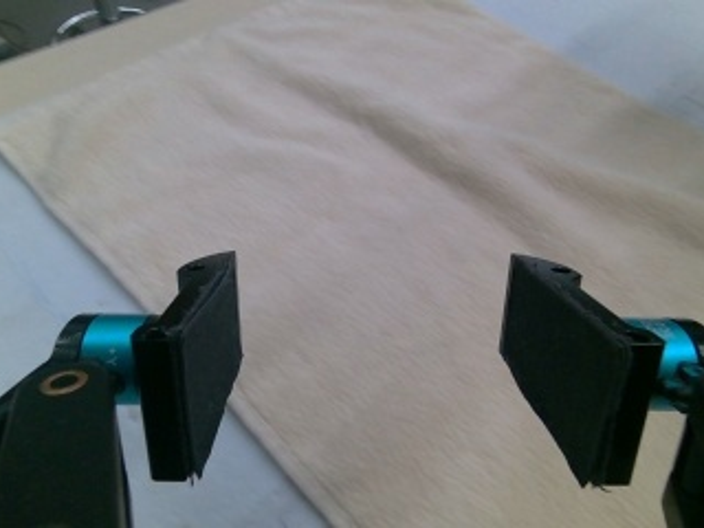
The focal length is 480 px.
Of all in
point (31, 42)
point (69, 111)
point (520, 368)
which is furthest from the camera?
point (31, 42)

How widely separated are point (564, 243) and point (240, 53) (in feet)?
0.79

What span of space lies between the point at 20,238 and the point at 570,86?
1.196ft

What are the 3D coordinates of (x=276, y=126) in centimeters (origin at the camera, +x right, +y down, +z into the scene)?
(-4.6, -8.3, 28.6)

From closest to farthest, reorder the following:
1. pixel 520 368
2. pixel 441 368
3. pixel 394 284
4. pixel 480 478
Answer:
1. pixel 520 368
2. pixel 480 478
3. pixel 441 368
4. pixel 394 284

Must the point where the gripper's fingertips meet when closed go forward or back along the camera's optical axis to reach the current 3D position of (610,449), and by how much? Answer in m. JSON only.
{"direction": "back", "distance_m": 0.041}

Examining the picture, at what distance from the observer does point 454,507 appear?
0.18m

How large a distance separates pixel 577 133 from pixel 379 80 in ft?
0.45

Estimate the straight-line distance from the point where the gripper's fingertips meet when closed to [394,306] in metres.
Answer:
0.11

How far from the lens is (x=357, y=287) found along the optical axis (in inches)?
8.98

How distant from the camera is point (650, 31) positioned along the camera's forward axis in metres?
0.42

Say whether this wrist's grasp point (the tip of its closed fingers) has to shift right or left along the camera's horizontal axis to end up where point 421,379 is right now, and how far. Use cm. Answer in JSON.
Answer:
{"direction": "right", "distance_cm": 2.6}

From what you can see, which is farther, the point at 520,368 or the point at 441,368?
the point at 441,368

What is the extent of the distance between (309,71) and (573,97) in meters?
0.19

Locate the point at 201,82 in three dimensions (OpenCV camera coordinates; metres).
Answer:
(-0.097, -0.116, 0.301)

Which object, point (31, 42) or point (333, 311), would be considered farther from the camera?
point (31, 42)

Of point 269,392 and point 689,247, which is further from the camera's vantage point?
point 689,247

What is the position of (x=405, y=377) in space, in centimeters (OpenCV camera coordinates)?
(2.3, 4.8, 20.5)

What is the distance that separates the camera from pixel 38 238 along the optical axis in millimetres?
219

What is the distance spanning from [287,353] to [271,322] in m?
0.02

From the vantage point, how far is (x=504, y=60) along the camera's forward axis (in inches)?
14.34

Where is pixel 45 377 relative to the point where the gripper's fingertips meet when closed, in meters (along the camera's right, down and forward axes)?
(-0.046, 0.008, -0.050)

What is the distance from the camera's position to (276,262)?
9.03 inches

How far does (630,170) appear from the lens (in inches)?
12.17

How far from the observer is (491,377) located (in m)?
0.21

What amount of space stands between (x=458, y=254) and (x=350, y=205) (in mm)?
62

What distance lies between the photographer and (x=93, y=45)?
1.038ft
